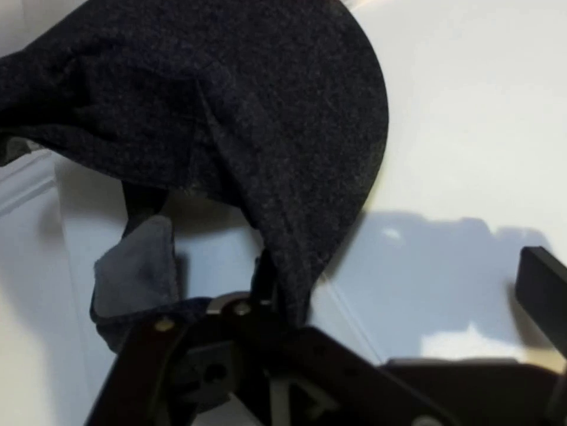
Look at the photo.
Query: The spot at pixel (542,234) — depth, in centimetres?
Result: Approximately 18.4 cm.
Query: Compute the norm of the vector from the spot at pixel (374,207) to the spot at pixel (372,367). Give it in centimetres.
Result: Approximately 13.4 cm.
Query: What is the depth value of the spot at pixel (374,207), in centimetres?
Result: Approximately 21.2 cm.
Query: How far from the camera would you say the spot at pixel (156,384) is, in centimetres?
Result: Approximately 9.0 cm.
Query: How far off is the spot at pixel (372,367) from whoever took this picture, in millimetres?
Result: Approximately 85 mm.
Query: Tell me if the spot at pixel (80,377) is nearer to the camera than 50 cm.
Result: Yes.
